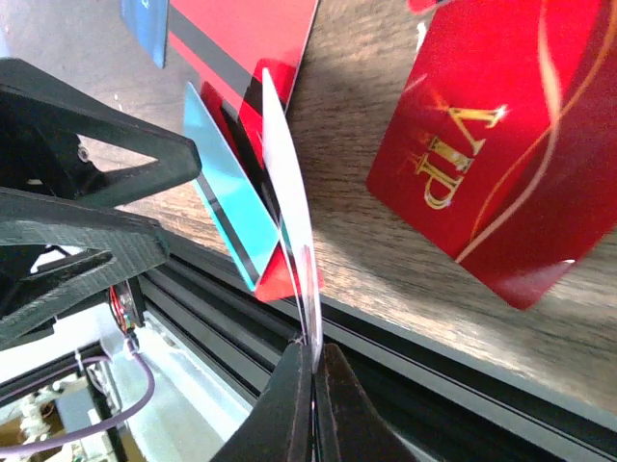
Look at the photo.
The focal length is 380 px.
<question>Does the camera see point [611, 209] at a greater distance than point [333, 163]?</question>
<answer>nope</answer>
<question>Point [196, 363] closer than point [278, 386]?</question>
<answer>nope</answer>
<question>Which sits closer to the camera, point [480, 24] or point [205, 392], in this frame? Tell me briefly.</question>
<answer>Should be point [480, 24].</answer>
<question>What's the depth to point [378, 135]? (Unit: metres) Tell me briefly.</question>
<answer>0.105 m, roughly.</answer>
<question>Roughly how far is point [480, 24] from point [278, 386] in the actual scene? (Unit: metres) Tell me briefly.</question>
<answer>Roughly 0.083 m in a straight line.</answer>
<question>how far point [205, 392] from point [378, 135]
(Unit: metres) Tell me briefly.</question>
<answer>0.264 m</answer>
